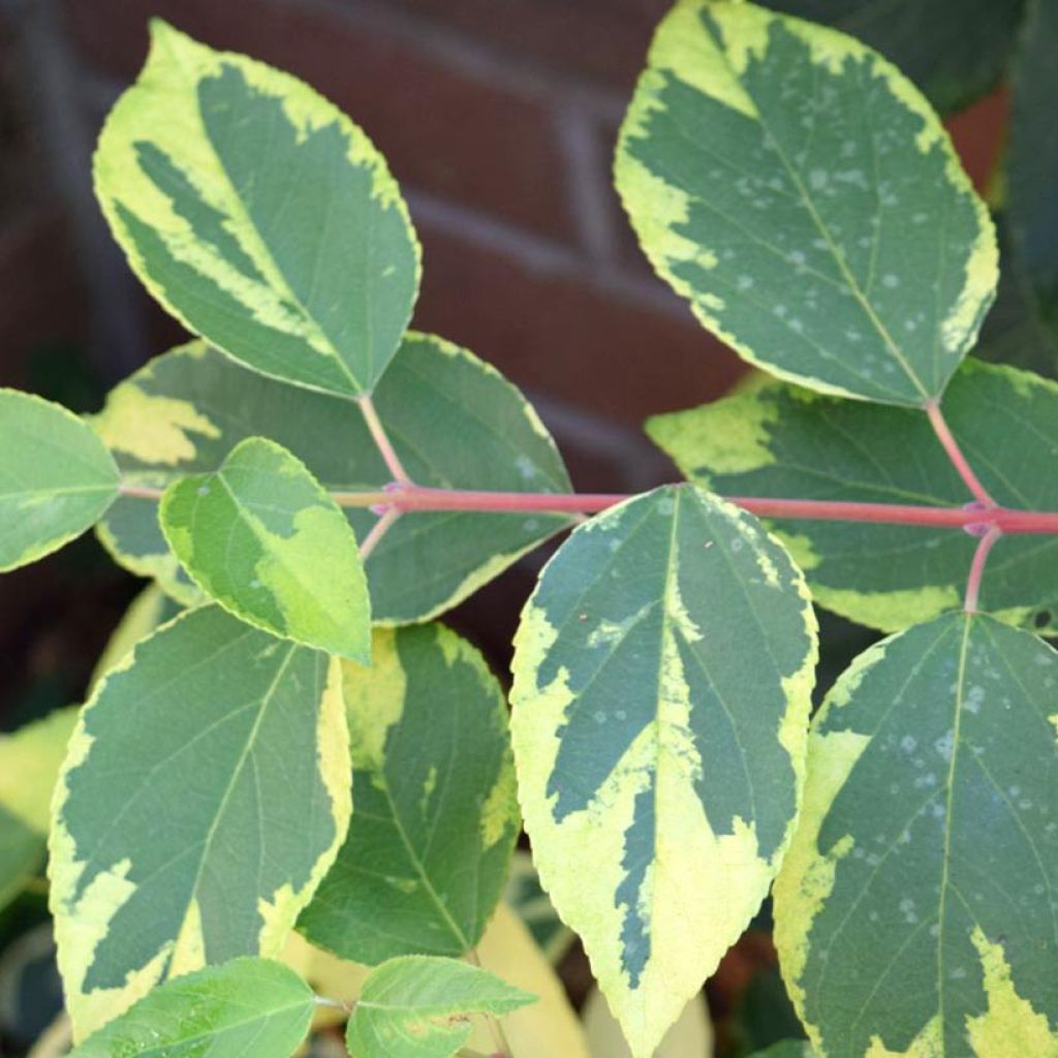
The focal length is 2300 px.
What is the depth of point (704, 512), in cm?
37.5
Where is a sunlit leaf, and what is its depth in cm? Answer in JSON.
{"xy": [194, 809], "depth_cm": 38.9}
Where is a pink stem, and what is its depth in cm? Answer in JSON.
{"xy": [957, 454], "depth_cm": 41.5}
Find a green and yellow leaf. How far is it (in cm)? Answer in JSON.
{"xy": [344, 456], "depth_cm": 43.4}
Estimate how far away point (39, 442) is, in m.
0.390
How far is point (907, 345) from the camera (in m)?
0.414
